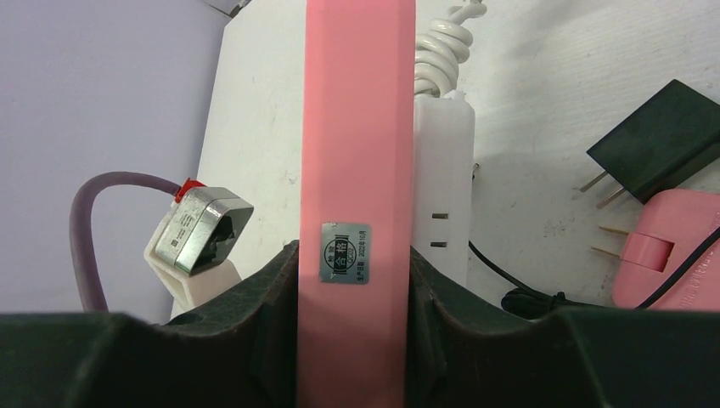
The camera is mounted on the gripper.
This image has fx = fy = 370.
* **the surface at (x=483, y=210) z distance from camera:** 25.6 cm
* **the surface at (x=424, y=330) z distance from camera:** 8.2 cm
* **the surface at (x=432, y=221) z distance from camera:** 16.3 cm
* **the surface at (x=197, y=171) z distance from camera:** 75.9 cm
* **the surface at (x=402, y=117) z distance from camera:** 9.6 cm
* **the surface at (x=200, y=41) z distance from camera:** 77.7 cm
